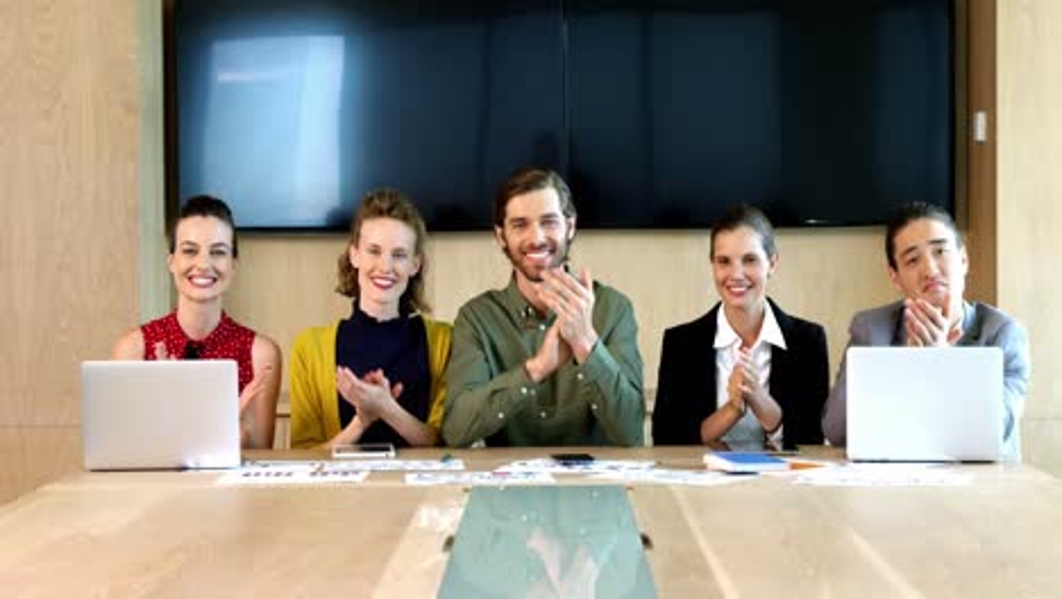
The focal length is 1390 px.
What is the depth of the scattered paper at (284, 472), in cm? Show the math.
Opposite edges: (225, 473), (369, 473)
Real span ≈ 25.6 cm
Apparent span = 369 - 225 = 144 px
Depth = focal length * real span / apparent span = 1390 * 25.6 / 144 = 247.1 cm
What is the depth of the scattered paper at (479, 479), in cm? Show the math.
Opposite edges: (404, 478), (554, 478)
Real span ≈ 26.0 cm
Apparent span = 554 - 404 = 150 px
Depth = focal length * real span / apparent span = 1390 * 26.0 / 150 = 240.9 cm
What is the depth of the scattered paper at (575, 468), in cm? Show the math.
Opposite edges: (501, 465), (651, 467)
Real span ≈ 27.6 cm
Apparent span = sqrt((651 - 501)^2 + (467 - 465)^2) = 150 px
Depth = focal length * real span / apparent span = 1390 * 27.6 / 150 = 255.8 cm
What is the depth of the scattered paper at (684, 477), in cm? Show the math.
Opposite edges: (598, 473), (751, 478)
Real span ≈ 26.6 cm
Apparent span = sqrt((751 - 598)^2 + (478 - 473)^2) = 153 px
Depth = focal length * real span / apparent span = 1390 * 26.6 / 153 = 241.7 cm
